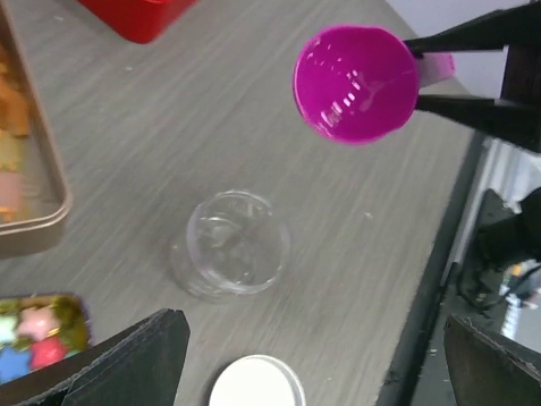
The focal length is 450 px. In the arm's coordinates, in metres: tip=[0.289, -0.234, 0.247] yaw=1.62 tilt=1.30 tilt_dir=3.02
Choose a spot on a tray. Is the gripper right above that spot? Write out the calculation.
Tray: pixel (31, 230)
Spot straight below the gripper: (149, 386)
Gap right in the image ≈ -0.094 m
Gap up in the image ≈ 0.083 m
Image right, in the arm's axes = (cos(yaw), sin(yaw)) = (cos(1.62), sin(1.62)) = (-0.049, 0.999)
Image up, in the arm's axes = (-sin(yaw), cos(yaw)) = (-0.999, -0.049)
Move = gap right * image right + gap up * image up = -0.094 * (-0.049, 0.999) + 0.083 * (-0.999, -0.049) = (-0.078, -0.098) m
New position = tip + move = (0.289, -0.234) + (-0.078, -0.098) = (0.211, -0.332) m
Length of the move = sqrt((-0.078)^2 + (-0.098)^2) = 0.125 m
Lined up (within 0.02 m)? 0.125 >= 0.02, so no
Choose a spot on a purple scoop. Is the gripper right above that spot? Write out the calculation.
Purple scoop: pixel (356, 74)
Spot straight below the gripper: (149, 386)
Gap right in the image ≈ 0.051 m
Gap up in the image ≈ 0.162 m
Image right, in the arm's axes = (cos(yaw), sin(yaw)) = (cos(1.62), sin(1.62)) = (-0.049, 0.999)
Image up, in the arm's axes = (-sin(yaw), cos(yaw)) = (-0.999, -0.049)
Move = gap right * image right + gap up * image up = 0.051 * (-0.049, 0.999) + 0.162 * (-0.999, -0.049) = (-0.164, 0.043) m
New position = tip + move = (0.289, -0.234) + (-0.164, 0.043) = (0.125, -0.191) m
Length of the move = sqrt((-0.164)^2 + 0.043^2) = 0.170 m
Lined up (within 0.02 m)? 0.170 >= 0.02, so no
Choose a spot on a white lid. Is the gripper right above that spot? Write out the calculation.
White lid: pixel (258, 395)
Spot straight below the gripper: (149, 386)
Gap right in the image ≈ 0.088 m
Gap up in the image ≈ -0.002 m
Image right, in the arm's axes = (cos(yaw), sin(yaw)) = (cos(1.62), sin(1.62)) = (-0.049, 0.999)
Image up, in the arm's axes = (-sin(yaw), cos(yaw)) = (-0.999, -0.049)
Move = gap right * image right + gap up * image up = 0.088 * (-0.049, 0.999) + (-0.002) * (-0.999, -0.049) = (-0.002, 0.088) m
New position = tip + move = (0.289, -0.234) + (-0.002, 0.088) = (0.287, -0.146) m
Length of the move = sqrt((-0.002)^2 + 0.088^2) = 0.088 m
Lined up (within 0.02 m)? 0.088 >= 0.02, so no
